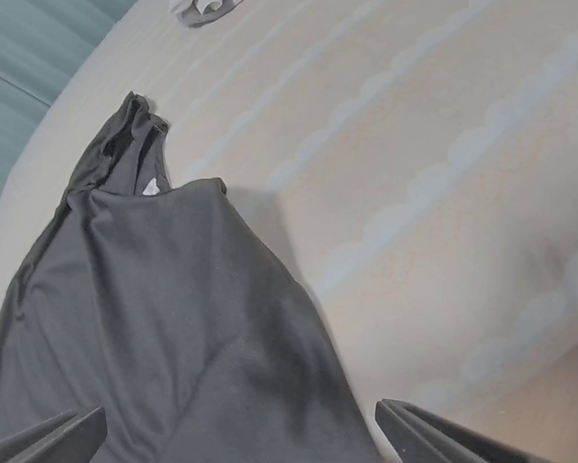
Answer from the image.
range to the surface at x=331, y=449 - 11 centimetres
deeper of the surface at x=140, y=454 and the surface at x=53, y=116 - the surface at x=53, y=116
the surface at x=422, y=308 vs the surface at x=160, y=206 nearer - the surface at x=422, y=308
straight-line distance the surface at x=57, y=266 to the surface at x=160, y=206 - 23 centimetres
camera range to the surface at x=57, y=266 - 31 centimetres
